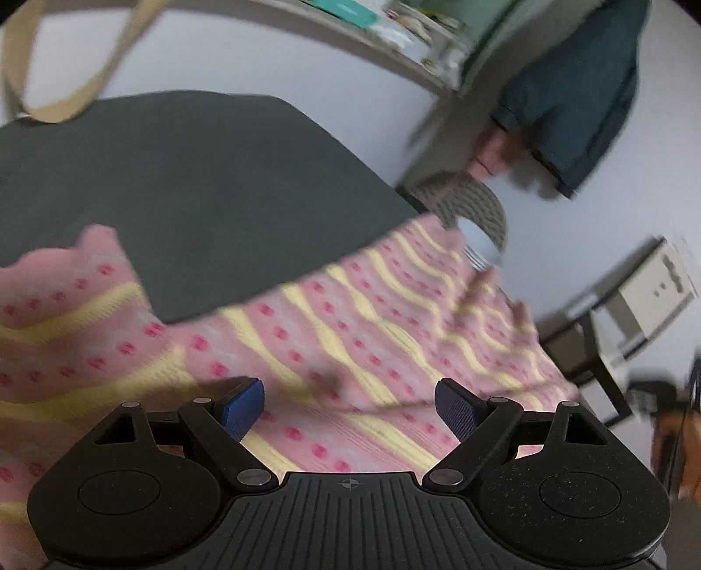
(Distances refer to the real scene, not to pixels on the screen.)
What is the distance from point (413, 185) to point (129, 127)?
134.6cm

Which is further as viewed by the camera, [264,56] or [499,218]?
[499,218]

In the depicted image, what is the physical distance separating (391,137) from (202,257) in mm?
894

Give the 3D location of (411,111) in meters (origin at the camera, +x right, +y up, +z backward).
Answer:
(0.186, 0.563, -0.826)

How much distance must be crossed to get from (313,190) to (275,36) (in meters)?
0.245

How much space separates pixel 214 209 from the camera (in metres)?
0.208

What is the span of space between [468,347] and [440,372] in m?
0.051

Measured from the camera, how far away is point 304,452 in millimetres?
149

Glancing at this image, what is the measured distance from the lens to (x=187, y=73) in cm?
26.7

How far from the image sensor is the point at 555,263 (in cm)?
123.7

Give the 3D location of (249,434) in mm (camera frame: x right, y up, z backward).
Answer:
(-45, -60, -139)

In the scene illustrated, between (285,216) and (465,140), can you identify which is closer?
(285,216)

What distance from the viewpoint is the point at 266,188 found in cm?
25.3

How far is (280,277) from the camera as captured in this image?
20.7cm

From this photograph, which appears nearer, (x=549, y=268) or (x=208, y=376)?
(x=208, y=376)

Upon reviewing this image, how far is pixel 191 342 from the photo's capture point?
14.7 cm

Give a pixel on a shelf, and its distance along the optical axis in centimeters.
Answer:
(394,31), 44.1 centimeters

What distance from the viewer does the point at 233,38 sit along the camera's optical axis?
269mm
